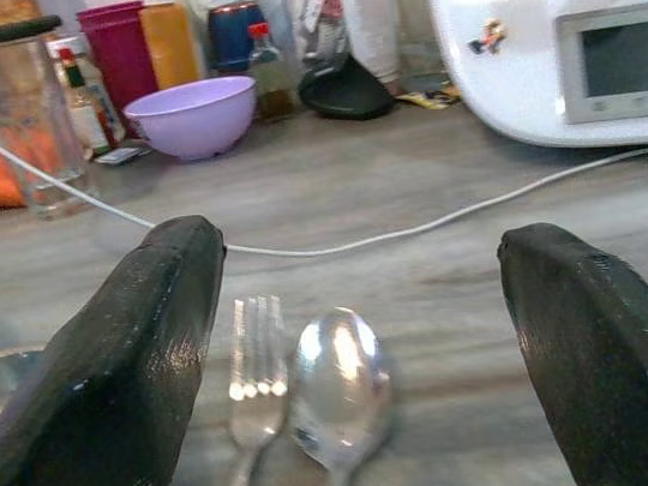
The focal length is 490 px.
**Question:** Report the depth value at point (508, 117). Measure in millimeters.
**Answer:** That's 349 mm.

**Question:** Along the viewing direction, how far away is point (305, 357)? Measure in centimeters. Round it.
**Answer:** That's 20 cm.

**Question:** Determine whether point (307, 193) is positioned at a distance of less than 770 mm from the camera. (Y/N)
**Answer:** Y

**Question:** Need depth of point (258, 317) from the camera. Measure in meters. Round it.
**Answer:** Close to 0.25 m.

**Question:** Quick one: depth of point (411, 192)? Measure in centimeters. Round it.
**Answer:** It's about 36 cm away.

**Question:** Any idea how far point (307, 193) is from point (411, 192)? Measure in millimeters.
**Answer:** Around 85 mm.

